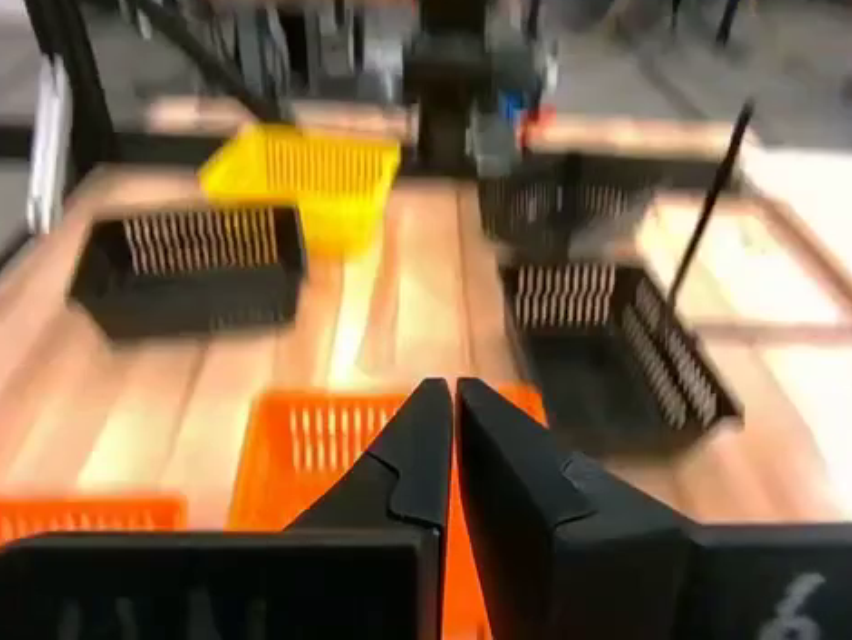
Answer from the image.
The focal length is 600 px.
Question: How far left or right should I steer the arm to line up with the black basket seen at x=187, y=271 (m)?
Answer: It comes to 0.190 m to the left.

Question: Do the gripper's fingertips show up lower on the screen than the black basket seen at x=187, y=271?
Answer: Yes.

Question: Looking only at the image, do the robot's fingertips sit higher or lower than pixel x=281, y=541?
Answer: In the image, the robot's fingertips appear higher than pixel x=281, y=541.

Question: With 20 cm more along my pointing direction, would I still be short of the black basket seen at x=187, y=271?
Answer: Yes

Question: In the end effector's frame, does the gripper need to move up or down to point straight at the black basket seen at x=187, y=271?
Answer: You'd move down.

